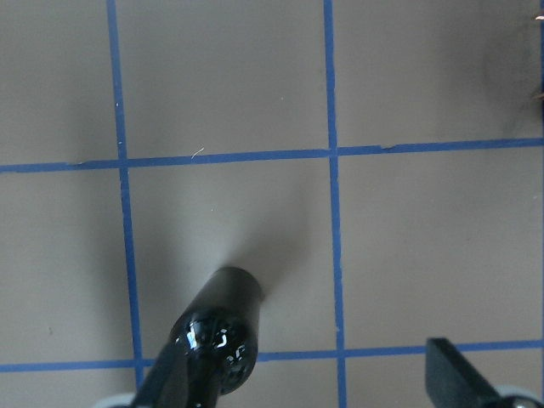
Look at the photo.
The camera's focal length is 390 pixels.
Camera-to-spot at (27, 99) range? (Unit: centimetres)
44.4 cm
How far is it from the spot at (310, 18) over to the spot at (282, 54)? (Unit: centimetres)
5.0 cm
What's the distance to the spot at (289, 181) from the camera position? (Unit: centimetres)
44.9 cm
